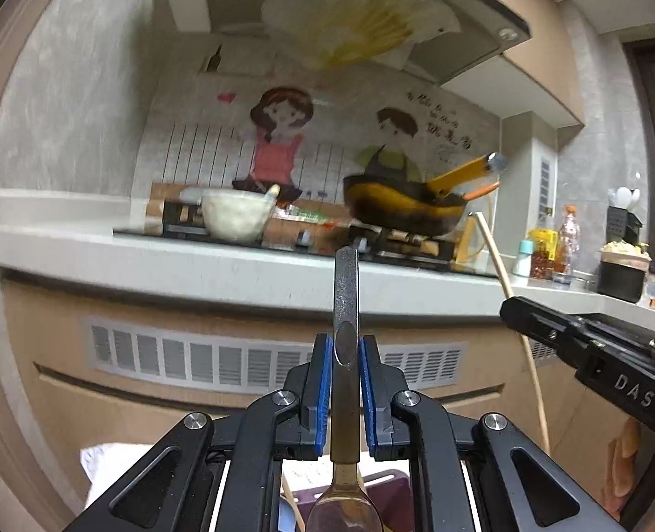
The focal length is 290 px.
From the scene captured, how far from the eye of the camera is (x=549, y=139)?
2.842ft

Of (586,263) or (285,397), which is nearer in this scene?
(285,397)

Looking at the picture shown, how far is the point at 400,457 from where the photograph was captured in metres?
0.066

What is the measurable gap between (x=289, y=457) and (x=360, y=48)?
0.897m

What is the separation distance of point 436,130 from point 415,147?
127 mm

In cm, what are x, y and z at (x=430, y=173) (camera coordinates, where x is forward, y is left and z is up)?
(97.0, -37.7, 34.1)

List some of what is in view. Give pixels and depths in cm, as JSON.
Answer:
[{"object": "metal spoon", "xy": [346, 417], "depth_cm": 9.7}]

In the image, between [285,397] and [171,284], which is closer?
[285,397]

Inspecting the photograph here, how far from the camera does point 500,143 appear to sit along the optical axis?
1.020 meters

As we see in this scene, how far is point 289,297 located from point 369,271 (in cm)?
9.7

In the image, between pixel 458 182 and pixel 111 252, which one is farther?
pixel 458 182

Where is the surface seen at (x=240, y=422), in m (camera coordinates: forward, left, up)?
(0.071, 0.025, -0.044)

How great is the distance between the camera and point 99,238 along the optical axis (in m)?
0.250

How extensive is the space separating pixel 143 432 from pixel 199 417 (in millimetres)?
410

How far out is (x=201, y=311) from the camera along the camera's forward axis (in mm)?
317

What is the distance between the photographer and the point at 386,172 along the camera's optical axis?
0.931 m

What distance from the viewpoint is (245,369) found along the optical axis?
340mm

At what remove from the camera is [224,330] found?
327mm
